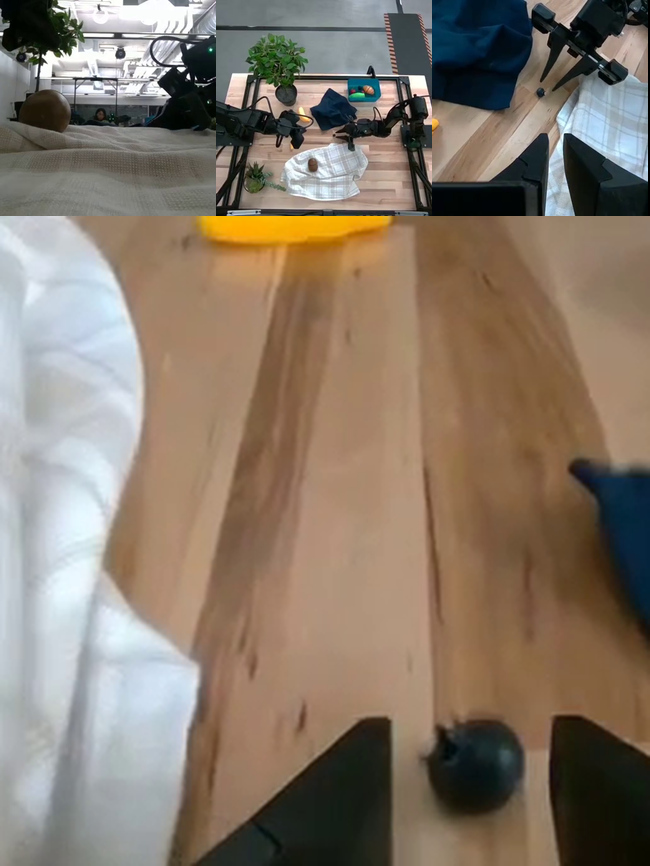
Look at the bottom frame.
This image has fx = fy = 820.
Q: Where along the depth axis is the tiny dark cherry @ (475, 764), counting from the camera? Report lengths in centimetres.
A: About 12 centimetres from the camera.
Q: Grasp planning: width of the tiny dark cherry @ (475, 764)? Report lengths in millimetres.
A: Close to 14 millimetres.
